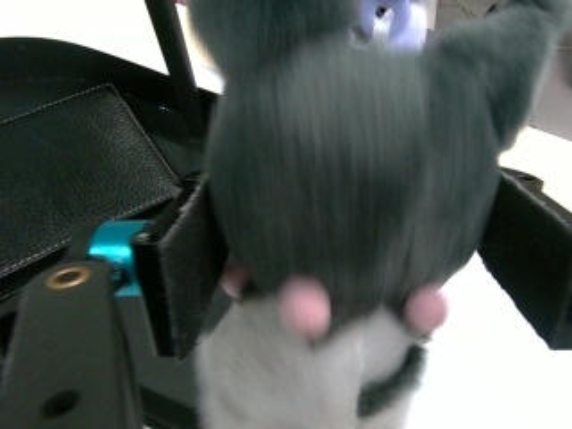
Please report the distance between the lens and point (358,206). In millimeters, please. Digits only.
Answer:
76
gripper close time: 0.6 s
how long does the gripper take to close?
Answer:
0.6 s
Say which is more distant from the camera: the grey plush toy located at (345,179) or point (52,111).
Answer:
point (52,111)
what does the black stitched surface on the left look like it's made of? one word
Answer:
Leather
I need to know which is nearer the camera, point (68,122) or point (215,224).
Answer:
point (215,224)
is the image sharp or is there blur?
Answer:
There's noticeable motion blur, especially in the middle of the frame.
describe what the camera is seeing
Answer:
A dark grey plush toy with a pale lower part and pink round bits sits between black gripper jaws, with a black stitched leather-look surface on the left and a bright white surface on the right.
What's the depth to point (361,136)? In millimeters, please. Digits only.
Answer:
74
